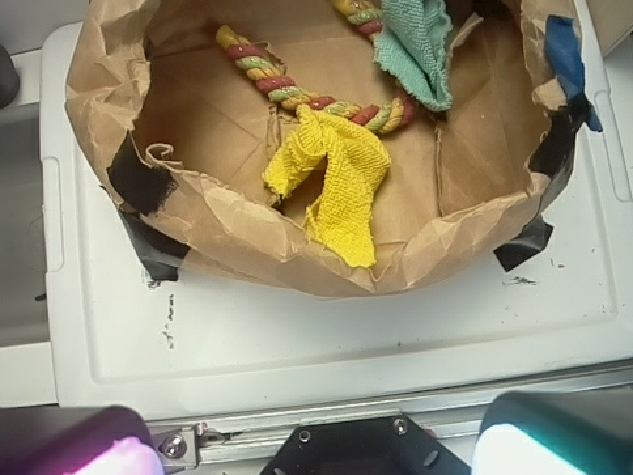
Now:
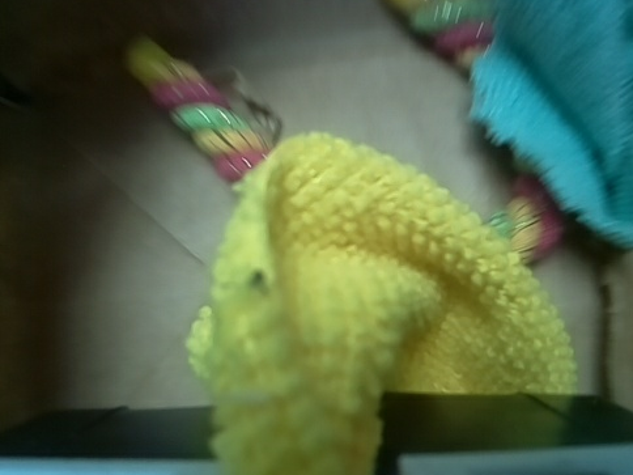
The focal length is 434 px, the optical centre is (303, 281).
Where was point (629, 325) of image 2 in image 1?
[449, 155]
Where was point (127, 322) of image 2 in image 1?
[211, 164]
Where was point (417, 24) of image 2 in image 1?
[351, 21]
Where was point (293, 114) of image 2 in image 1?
[291, 63]
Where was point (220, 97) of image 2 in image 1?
[260, 54]
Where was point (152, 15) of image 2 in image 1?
[222, 13]
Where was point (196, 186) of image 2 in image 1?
[245, 97]
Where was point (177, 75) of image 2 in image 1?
[240, 42]
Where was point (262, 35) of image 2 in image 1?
[275, 25]
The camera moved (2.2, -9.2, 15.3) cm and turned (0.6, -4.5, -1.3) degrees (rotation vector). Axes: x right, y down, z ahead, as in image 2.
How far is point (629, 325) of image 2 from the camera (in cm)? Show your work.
Same point in image 1: (449, 155)
Lens distortion: too large to triangulate
Depth by eye ≈ 12.6 cm
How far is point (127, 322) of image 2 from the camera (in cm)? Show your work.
Same point in image 1: (211, 164)
Lens distortion: small
Corrected for the turn = (211, 164) rotated by (-0.6, 4.5, 1.3) degrees = (249, 169)
Disparity in y = 169 - 322 = -153 px
Pixels from centre = 169 - 281 = -112 px
Depth = (focal length * move down - pixels from centre * move ahead) / disparity = (434 * (-9.2) - (-112) * 15.3) / (-153) = (-3992.8 - (-1713.6)) / (-153) = -2279.2 / (-153) = 14.9 cm
